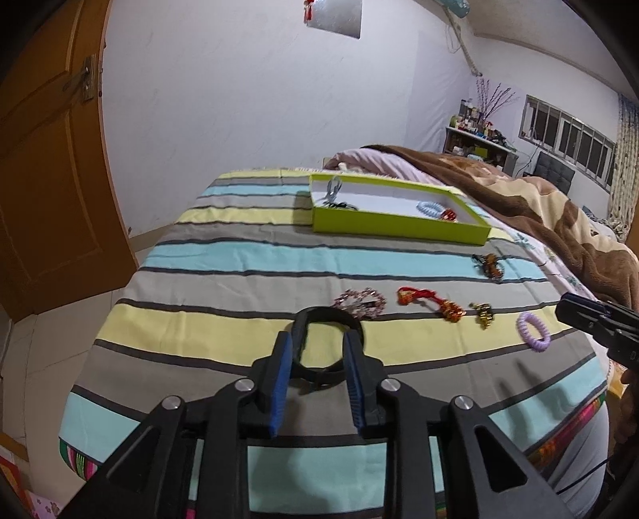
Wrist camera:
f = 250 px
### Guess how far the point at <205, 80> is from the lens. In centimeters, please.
80.9 cm.

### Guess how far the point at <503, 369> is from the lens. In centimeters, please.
15.8 cm.

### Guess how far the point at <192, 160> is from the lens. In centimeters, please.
103.8 cm.

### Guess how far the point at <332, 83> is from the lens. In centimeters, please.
114.5 cm.

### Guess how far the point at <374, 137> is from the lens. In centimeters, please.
155.0 cm.

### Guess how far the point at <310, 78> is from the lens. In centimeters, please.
106.7 cm.

